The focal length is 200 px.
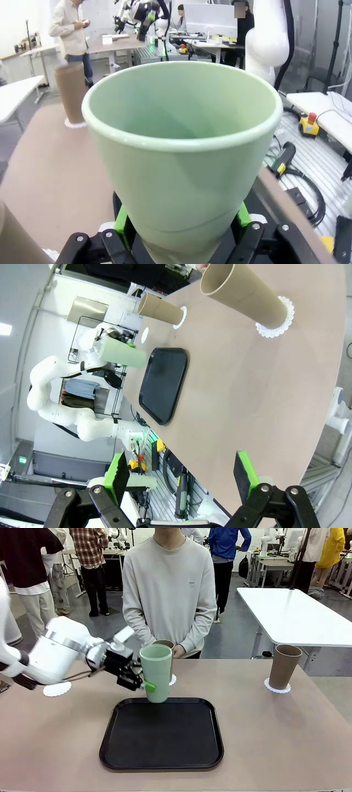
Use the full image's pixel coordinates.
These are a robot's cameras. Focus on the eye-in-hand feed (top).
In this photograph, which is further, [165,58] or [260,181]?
[165,58]

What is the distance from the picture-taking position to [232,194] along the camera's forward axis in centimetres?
6.6

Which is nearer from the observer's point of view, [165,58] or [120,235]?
[120,235]

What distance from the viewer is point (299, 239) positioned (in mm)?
71

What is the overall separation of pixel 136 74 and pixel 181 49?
2.068 m

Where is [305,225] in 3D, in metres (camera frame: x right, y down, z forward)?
(0.226, 0.161, 0.268)

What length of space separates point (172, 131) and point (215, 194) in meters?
0.064

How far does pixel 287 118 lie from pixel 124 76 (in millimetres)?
960

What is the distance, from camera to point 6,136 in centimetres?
200.2

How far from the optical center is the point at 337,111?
0.801 m

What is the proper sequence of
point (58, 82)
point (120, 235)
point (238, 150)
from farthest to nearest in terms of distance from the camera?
1. point (58, 82)
2. point (120, 235)
3. point (238, 150)

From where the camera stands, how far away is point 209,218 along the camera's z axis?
71mm

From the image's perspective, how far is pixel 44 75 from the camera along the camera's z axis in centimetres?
296.3

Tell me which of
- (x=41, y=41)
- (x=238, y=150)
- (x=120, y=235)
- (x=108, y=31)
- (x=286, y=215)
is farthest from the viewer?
(x=108, y=31)

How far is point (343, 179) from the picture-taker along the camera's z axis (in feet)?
1.414

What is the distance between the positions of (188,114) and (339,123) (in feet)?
3.214

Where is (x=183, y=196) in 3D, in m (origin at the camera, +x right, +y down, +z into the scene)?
(0.002, 0.020, 0.060)

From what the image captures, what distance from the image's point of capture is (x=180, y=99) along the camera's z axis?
0.368 ft

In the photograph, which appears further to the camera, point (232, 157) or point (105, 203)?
point (105, 203)

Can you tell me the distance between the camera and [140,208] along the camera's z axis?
0.071 m

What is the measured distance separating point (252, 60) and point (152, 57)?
149.3 cm

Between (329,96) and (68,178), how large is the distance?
138.2 cm

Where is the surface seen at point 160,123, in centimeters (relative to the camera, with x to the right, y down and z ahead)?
(-0.9, -0.5, 11.6)
